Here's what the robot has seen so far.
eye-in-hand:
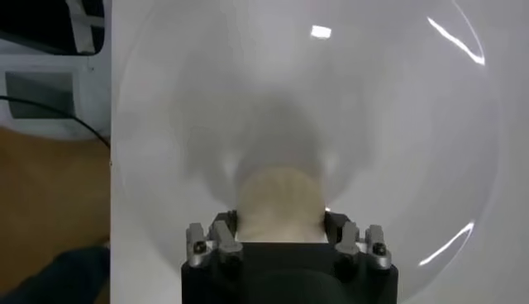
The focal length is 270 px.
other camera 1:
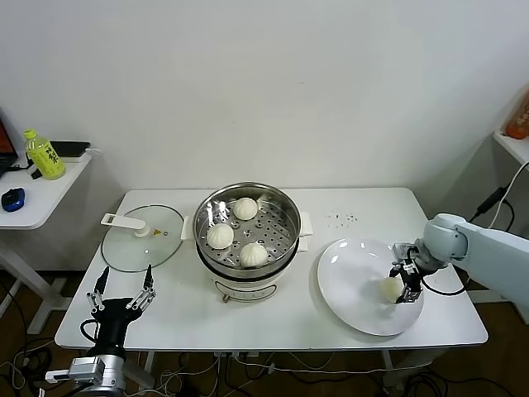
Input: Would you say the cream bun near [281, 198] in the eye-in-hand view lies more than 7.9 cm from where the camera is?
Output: Yes.
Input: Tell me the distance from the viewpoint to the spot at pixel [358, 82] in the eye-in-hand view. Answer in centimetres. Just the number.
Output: 23.9
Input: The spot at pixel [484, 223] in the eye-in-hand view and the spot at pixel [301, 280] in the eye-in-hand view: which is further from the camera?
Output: spot at pixel [484, 223] in the eye-in-hand view
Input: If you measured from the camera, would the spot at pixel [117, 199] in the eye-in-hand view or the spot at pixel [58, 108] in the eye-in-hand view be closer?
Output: spot at pixel [117, 199] in the eye-in-hand view
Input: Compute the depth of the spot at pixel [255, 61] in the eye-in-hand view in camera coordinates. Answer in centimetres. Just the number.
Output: 23.1
